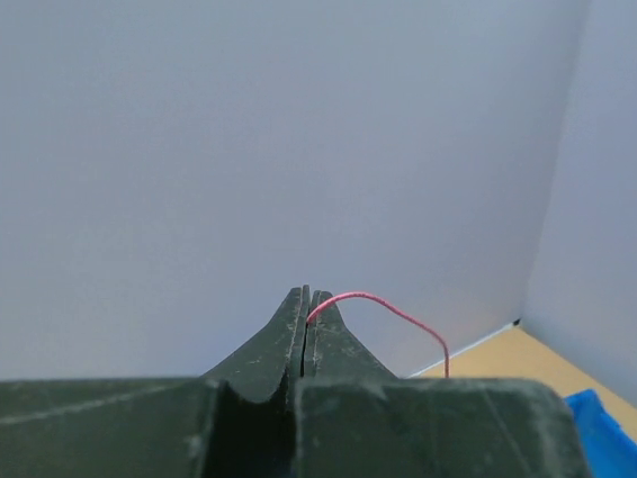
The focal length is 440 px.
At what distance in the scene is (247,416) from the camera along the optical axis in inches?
1.74

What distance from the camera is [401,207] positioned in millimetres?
675

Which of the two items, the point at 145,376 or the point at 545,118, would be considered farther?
the point at 545,118

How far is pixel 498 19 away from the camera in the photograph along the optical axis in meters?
0.611

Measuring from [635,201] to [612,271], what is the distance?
0.440 ft

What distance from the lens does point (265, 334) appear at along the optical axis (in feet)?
0.335

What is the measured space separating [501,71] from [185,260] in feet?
1.741

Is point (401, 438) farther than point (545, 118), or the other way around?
point (545, 118)

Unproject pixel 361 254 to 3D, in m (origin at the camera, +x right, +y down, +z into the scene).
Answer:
(0.067, 0.025, 0.678)

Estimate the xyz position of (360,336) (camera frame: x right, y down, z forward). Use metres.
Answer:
(0.073, 0.169, 0.755)

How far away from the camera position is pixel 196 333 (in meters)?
0.595

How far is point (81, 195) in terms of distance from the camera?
454 mm

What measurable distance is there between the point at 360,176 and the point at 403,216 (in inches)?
4.52

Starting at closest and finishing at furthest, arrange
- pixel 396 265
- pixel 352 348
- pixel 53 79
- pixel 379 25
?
pixel 352 348
pixel 53 79
pixel 379 25
pixel 396 265

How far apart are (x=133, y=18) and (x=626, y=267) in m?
0.817

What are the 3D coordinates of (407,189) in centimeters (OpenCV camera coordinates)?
(13.6, -7.5, 66.6)

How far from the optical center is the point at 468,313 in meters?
0.883

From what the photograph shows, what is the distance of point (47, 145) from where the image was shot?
42.1 cm

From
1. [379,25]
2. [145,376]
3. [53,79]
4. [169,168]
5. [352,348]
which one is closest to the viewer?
[352,348]

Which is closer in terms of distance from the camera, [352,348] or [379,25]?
[352,348]

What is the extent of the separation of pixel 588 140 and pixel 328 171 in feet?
1.593

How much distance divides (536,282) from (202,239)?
72.1cm

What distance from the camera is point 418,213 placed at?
69.7cm
